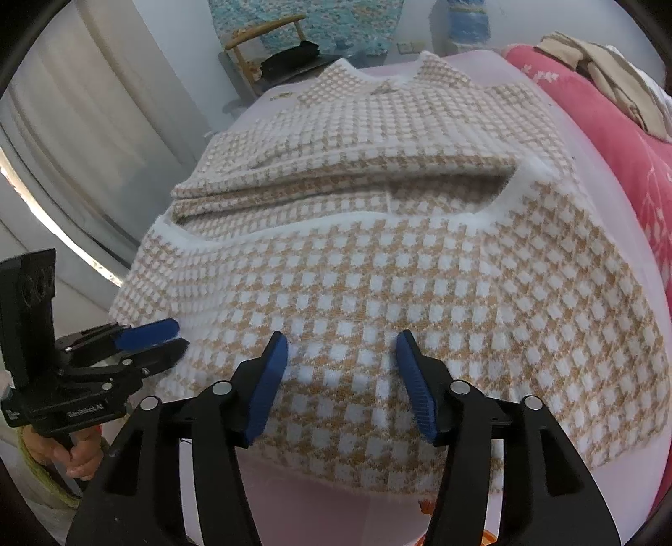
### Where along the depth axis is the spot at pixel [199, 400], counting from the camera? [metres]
approx. 0.064 m

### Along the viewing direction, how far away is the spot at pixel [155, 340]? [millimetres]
approx. 152 mm

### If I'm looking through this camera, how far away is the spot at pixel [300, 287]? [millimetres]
approx. 131 mm

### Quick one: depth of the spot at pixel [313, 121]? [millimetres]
approx. 207 mm

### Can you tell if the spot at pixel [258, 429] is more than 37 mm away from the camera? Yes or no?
yes

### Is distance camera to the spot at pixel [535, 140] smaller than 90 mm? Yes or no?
no

